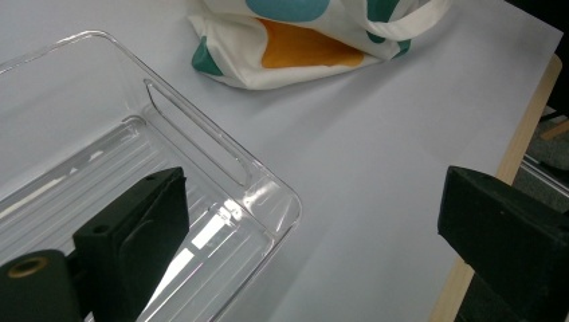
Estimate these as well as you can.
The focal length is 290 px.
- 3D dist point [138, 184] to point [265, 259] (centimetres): 12.8
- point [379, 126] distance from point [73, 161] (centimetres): 24.5
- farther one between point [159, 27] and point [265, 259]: point [159, 27]
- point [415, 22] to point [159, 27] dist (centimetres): 25.1
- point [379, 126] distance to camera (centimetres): 26.6
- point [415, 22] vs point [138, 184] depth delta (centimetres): 20.6
